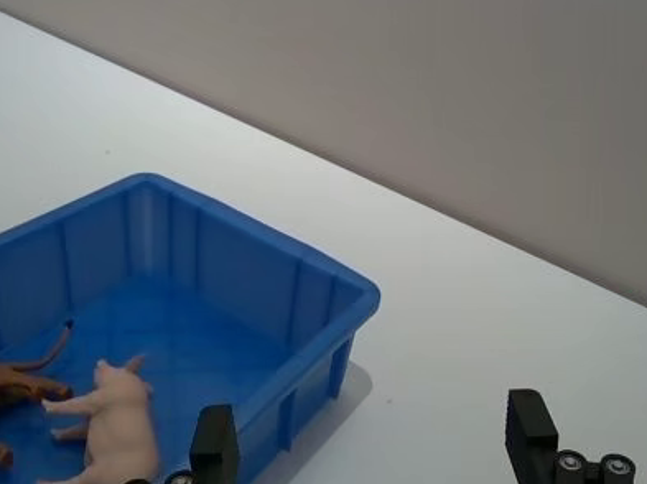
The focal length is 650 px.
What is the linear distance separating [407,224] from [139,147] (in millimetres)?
251

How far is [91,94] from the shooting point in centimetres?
66.2

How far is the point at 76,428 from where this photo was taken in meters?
0.325

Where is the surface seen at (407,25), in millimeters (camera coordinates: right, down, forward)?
(69, -176, 526)

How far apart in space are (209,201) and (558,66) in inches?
10.77

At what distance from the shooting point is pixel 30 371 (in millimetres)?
348

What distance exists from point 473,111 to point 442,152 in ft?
0.156

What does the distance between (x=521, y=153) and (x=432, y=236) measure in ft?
0.319

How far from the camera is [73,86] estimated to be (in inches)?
26.36

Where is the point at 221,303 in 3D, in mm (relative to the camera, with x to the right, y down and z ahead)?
(-65, 40, 417)

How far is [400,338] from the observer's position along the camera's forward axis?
1.407 feet

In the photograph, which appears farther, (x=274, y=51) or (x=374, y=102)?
(x=274, y=51)

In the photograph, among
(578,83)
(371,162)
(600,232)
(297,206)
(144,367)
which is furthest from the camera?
(371,162)

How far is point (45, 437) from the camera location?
325mm

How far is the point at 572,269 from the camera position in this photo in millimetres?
527

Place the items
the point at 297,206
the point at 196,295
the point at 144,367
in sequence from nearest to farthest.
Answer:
1. the point at 144,367
2. the point at 196,295
3. the point at 297,206

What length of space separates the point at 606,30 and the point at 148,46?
1.535ft

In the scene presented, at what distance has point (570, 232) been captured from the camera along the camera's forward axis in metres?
0.516

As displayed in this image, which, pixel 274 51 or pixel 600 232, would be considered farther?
pixel 274 51

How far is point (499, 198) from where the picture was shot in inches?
21.25

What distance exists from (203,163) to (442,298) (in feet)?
0.817

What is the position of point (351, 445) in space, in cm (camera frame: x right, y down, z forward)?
(1.5, 11.1, 35.0)

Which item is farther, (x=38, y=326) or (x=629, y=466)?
(x=38, y=326)
